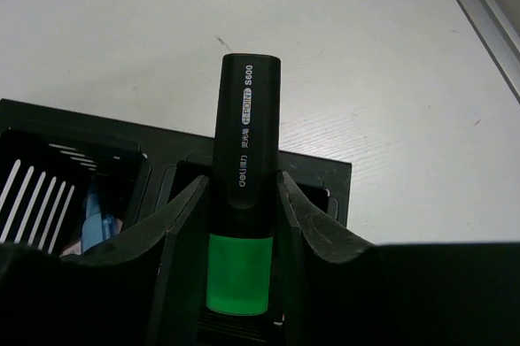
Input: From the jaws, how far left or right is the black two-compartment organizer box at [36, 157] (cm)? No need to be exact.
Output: Left: 12 centimetres
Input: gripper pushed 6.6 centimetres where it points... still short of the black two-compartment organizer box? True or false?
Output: False
